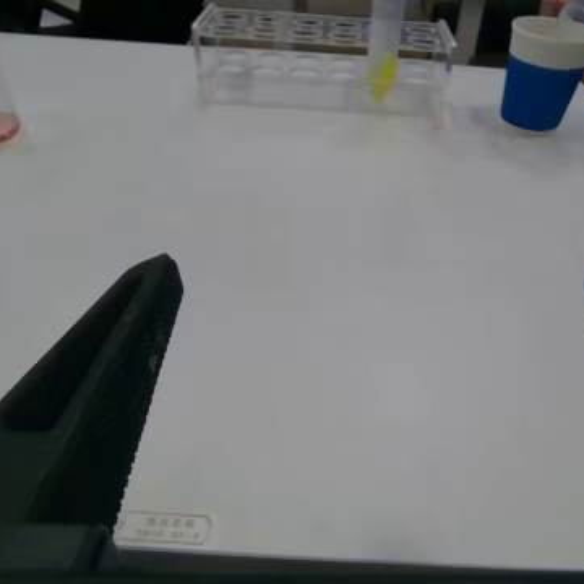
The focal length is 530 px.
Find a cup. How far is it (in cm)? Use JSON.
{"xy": [552, 55], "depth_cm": 45.9}
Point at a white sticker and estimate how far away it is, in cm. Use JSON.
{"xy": [145, 526], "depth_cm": 21.8}
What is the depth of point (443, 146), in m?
0.48
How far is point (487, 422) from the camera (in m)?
0.27
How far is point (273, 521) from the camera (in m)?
0.22
